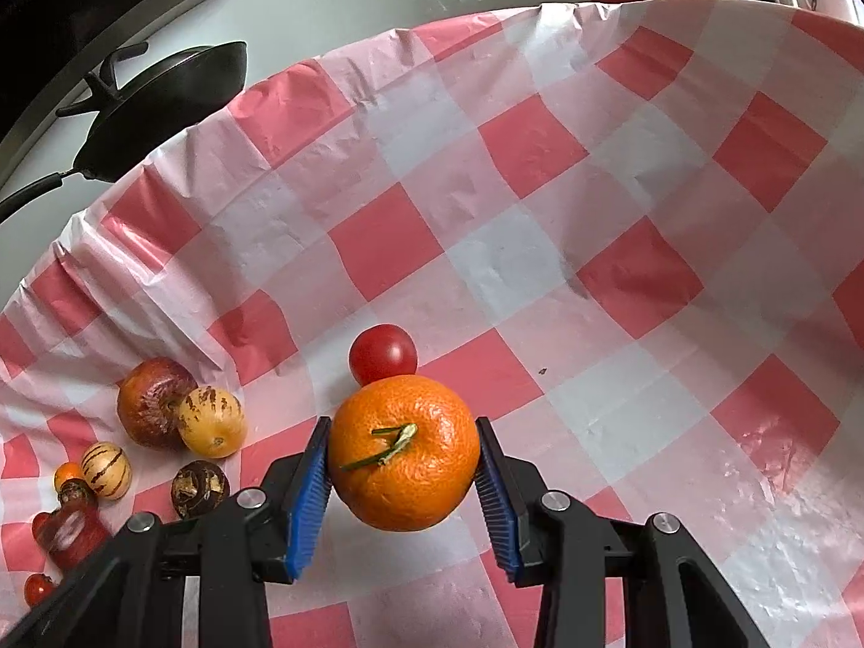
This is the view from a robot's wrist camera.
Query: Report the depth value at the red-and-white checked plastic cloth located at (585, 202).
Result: 19.7 cm
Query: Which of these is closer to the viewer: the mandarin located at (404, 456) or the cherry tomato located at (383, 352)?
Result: The mandarin
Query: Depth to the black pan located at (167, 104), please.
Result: 32.4 cm
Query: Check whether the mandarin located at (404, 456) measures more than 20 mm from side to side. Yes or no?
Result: Yes
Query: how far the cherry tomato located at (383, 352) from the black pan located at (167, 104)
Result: 41.3 cm
